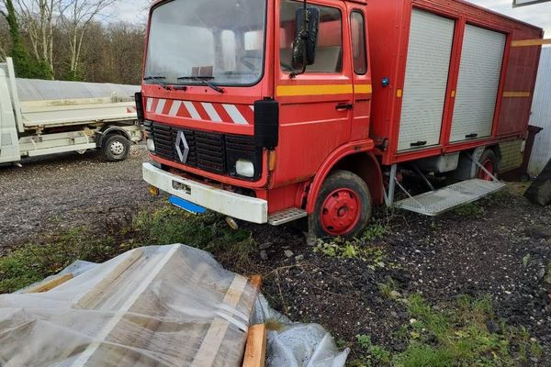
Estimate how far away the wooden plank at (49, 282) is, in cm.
301.4
